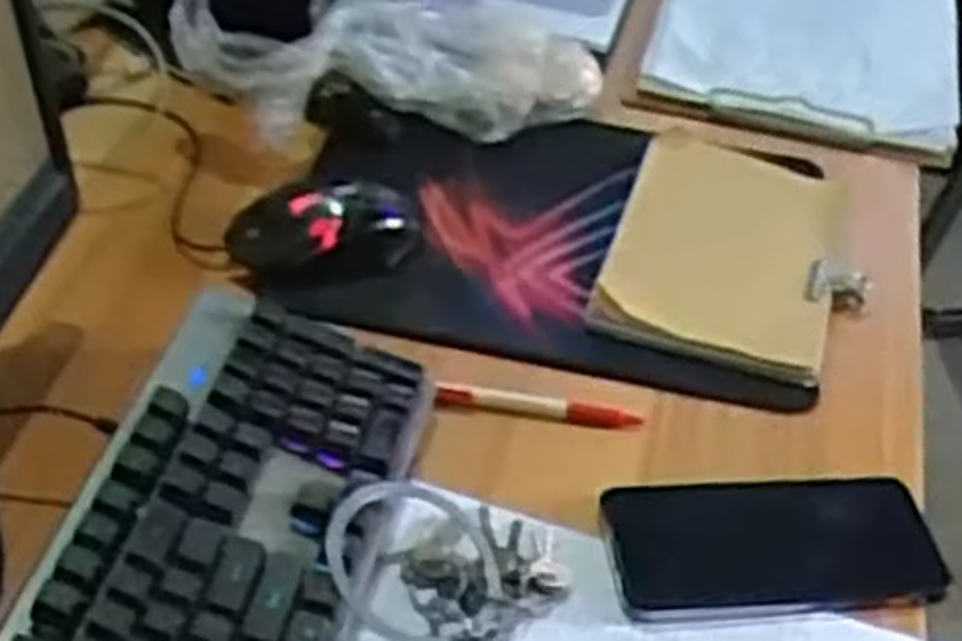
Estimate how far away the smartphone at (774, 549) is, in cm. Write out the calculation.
Edges: (611, 556), (936, 541)
Physical size across the view ≈ 15.8 cm
Size in pixels = √((936 − 611)² + (556 − 541)²) = 325 px
Focal length ≈ 1390 px
Depth = focal length × physical size ÷ size in pixels = 1390 × 15.8 ÷ 325 = 67.6 cm
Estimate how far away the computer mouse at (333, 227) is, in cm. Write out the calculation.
Edges: (224, 232), (419, 218)
Physical size across the view ≈ 11.4 cm
Size in pixels = √((419 − 224)² + (232 − 218)²) = 196 px
Depth = focal length × physical size ÷ size in pixels = 1390 × 11.4 ÷ 196 = 80.8 cm
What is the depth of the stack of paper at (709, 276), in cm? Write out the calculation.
Edges: (618, 221), (862, 301)
Physical size across the view ≈ 15.3 cm
Size in pixels = √((862 − 618)² + (301 − 221)²) = 257 px
Depth = focal length × physical size ÷ size in pixels = 1390 × 15.3 ÷ 257 = 82.8 cm
